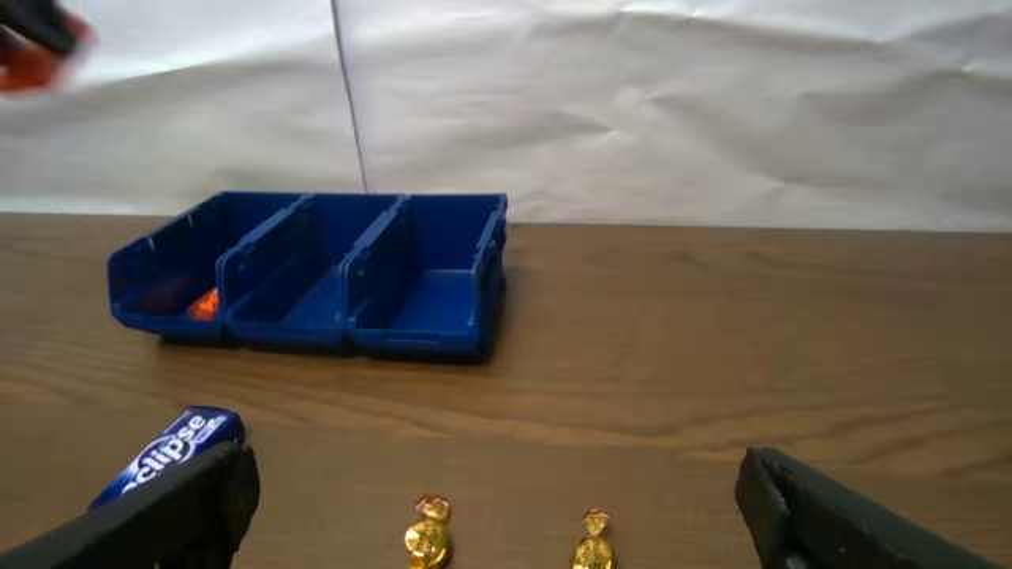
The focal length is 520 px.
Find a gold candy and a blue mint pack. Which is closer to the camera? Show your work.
Gold candy: pixel (427, 538), depth ≈ 25.9 cm
Blue mint pack: pixel (209, 425), depth ≈ 31.4 cm
Depths: 25.9 < 31.4
Closer to the camera: gold candy
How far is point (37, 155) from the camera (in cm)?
67.9
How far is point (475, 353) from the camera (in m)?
0.371
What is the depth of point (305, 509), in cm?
28.8
